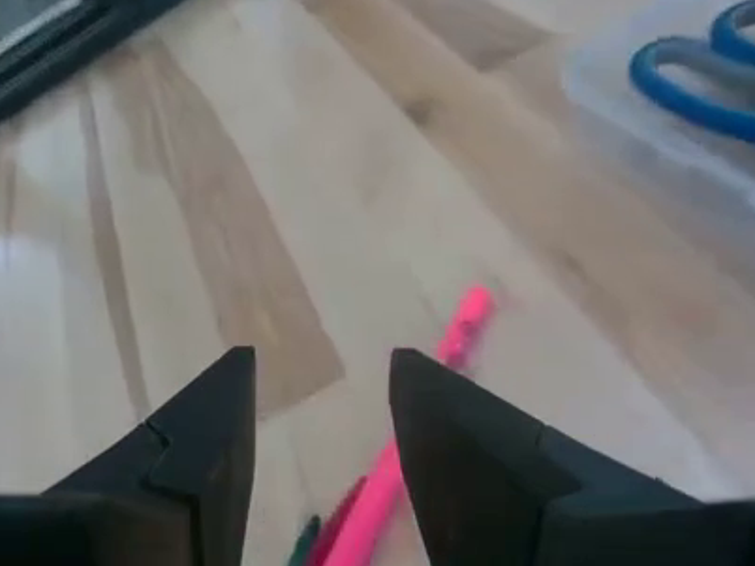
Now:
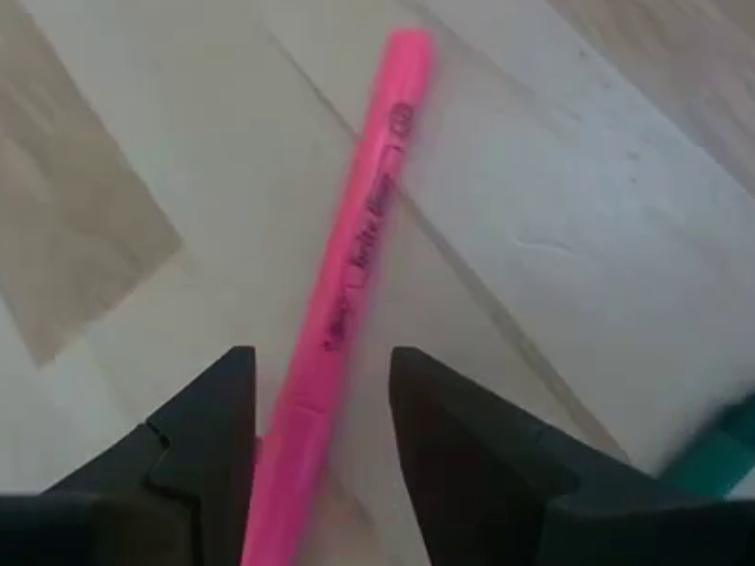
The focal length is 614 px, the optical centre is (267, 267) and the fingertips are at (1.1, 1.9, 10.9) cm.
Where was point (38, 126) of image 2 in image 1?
[277, 303]
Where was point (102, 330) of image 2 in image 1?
[292, 415]
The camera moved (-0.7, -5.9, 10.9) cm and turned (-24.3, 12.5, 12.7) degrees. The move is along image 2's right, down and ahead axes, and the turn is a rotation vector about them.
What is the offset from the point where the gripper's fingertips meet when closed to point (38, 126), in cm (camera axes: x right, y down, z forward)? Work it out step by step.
Same point in image 1: (277, 303)
Lens distortion: small
With the camera's turn undone = (277, 303) rotated by (24.3, -12.5, -12.7) degrees = (114, 44)
Disparity in y = 44 - 126 = -82 px
Pixels from centre = 44 - 267 = -223 px
Depth = (focal length · move down - pixels from centre · move ahead) / disparity = (614 · (-5.9) - (-223) · 10.9) / (-82) = (-3622.6 - (-2430.7)) / (-82) = -1191.9 / (-82) = 14.5 cm
Right of the camera = (x - centre x) · depth / focal length = (38 - 267) · 14.5 / 614 = -5.4 cm
Down from the camera = (y - centre y) · depth / focal length = (126 - 267) · 14.5 / 614 = -3.3 cm
From the fingertips = (right, down, depth) - fingertips = (-5.4, -3.3, 14.5) - (1.1, 1.9, 10.9) = (-6.5, -5.2, 3.6) cm
Is that point where the fingertips would close? no
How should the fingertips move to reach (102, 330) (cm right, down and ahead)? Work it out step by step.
Same point in image 1: (292, 415)
Lens distortion: small
With the camera's turn undone = (292, 415) rotated by (24.3, -12.5, -12.7) degrees = (159, 158)
Disparity in y = 158 - 330 = -172 px
Pixels from centre = 158 - 267 = -109 px
Depth = (focal length · move down - pixels from centre · move ahead) / disparity = (614 · (-5.9) - (-109) · 10.9) / (-172) = (-3622.6 - (-1188.1)) / (-172) = -2434.5 / (-172) = 14.2 cm
Right of the camera = (x - centre x) · depth / focal length = (102 - 267) · 14.2 / 614 = -3.8 cm
Down from the camera = (y - centre y) · depth / focal length = (330 - 267) · 14.2 / 614 = 1.5 cm
From the fingertips = (right, down, depth) - fingertips = (-3.8, 1.5, 14.2) - (1.1, 1.9, 10.9) = (-4.9, -0.4, 3.3) cm
Is that point where the fingertips would close? no
